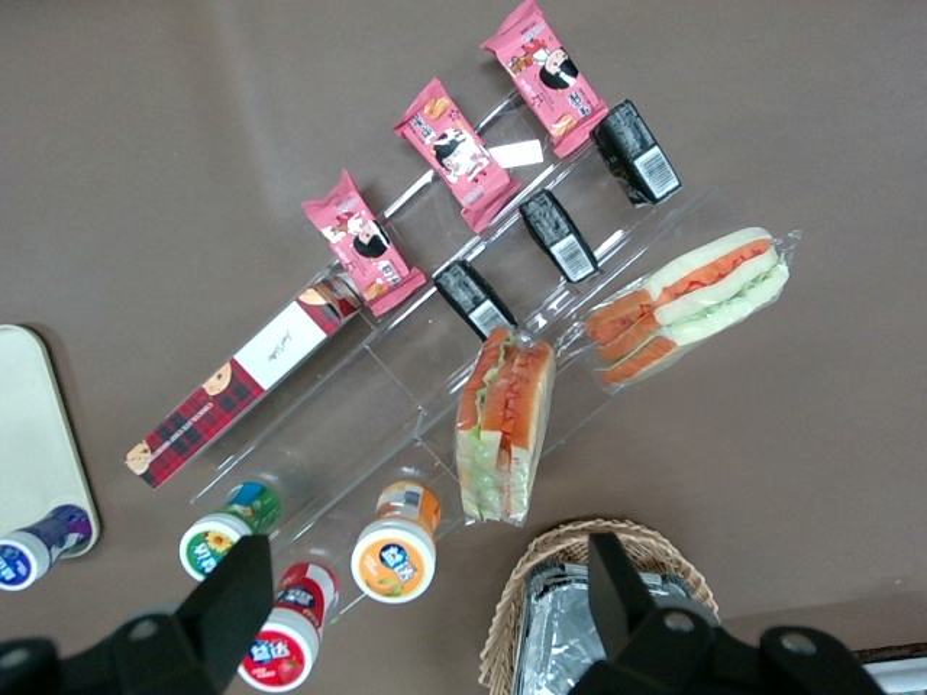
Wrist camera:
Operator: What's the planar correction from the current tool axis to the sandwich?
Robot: Right 14.1 cm and up 5.7 cm
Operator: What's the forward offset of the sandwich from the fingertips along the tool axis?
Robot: 17.8 cm
